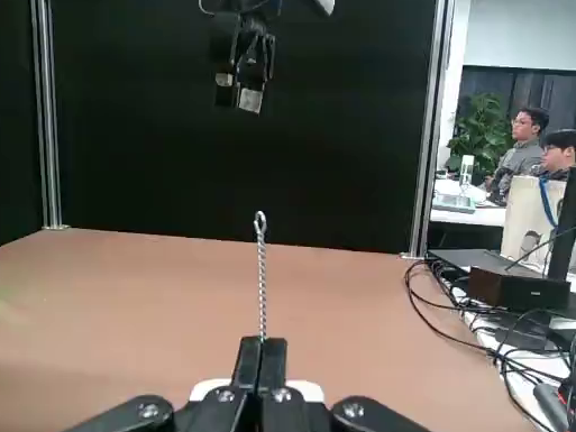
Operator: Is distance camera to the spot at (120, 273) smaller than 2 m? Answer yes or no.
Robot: Yes.
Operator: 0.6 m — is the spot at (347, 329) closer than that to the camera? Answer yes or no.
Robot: No.
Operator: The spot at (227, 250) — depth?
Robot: It's 1.27 m away.
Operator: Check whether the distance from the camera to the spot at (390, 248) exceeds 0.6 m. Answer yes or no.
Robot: Yes.
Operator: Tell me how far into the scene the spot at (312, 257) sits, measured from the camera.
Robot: Roughly 1.25 m.
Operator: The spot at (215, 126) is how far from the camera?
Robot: About 1.26 m from the camera.
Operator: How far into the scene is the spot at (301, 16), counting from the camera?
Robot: Somewhere near 1.17 m.
